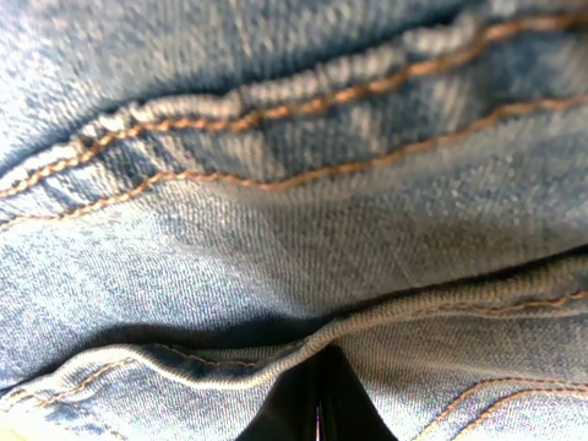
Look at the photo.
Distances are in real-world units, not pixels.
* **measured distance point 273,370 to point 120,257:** 40 millimeters
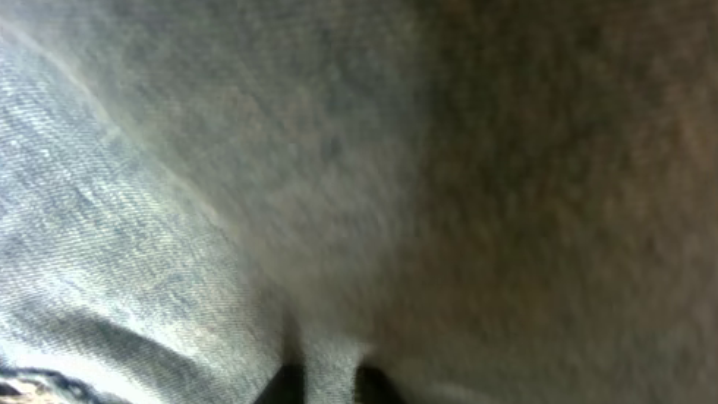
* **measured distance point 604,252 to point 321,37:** 54 millimeters
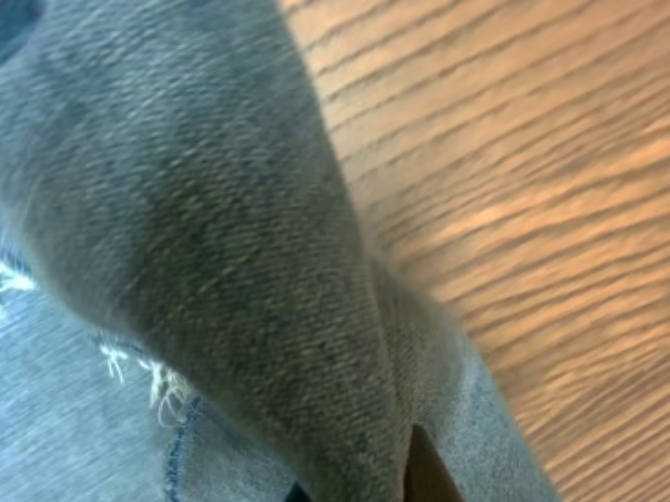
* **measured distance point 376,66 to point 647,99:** 93 millimeters
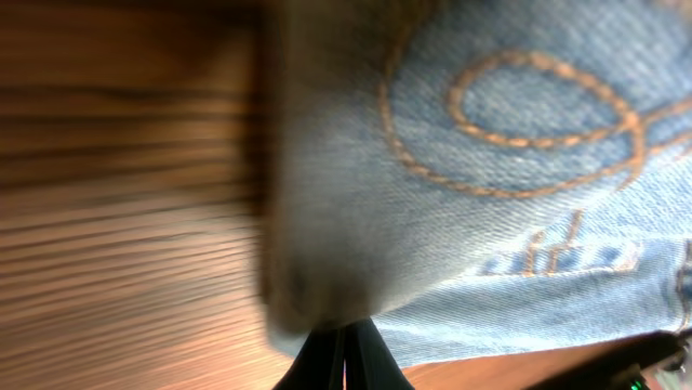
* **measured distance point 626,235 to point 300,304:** 130 millimeters
